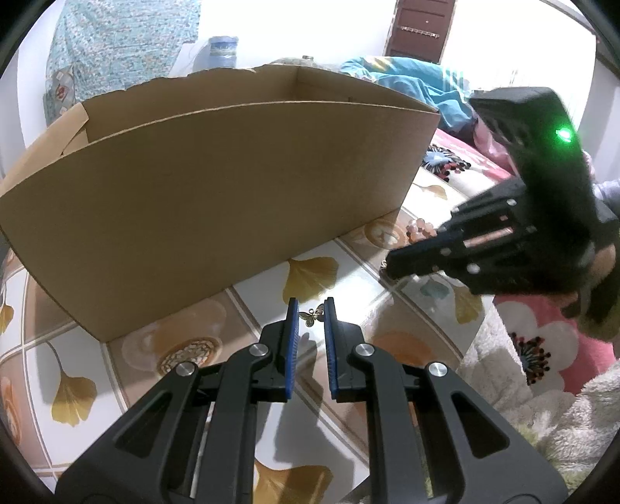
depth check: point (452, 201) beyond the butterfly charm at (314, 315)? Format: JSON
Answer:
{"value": true}
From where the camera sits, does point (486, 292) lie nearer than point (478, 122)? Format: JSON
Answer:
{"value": true}
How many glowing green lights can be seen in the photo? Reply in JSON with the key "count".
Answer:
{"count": 1}
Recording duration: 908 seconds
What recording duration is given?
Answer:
The recording duration given is 908 seconds.
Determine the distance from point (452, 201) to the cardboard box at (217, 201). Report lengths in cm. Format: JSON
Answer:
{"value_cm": 26.7}
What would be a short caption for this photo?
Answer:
Gripper beside a cardboard box
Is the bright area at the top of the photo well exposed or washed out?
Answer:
The bright area at the top is washed out to nearly plain white.
